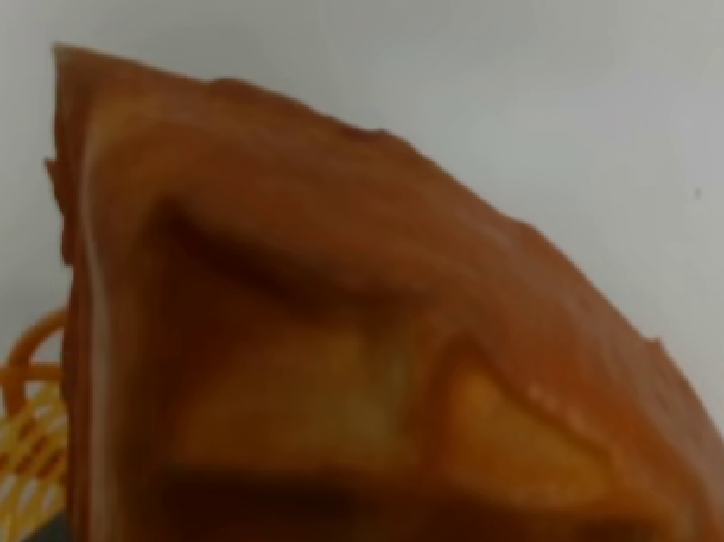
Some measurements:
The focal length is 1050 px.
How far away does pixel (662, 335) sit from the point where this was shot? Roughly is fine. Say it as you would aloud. twenty-one centimetres
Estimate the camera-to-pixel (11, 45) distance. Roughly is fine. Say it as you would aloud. twenty-five centimetres
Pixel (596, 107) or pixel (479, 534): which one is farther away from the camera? pixel (596, 107)
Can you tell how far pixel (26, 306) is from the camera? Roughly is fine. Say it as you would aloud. twenty-three centimetres
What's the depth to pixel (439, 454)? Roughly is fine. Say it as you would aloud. nine centimetres
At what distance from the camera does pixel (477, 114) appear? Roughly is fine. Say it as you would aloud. twenty-three centimetres
